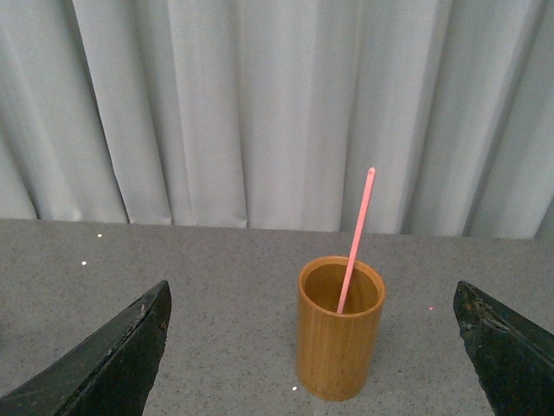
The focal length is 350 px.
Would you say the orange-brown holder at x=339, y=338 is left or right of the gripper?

right

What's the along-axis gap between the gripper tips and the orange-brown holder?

13.5 cm

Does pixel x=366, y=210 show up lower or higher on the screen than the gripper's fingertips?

higher

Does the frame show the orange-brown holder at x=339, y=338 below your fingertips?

yes

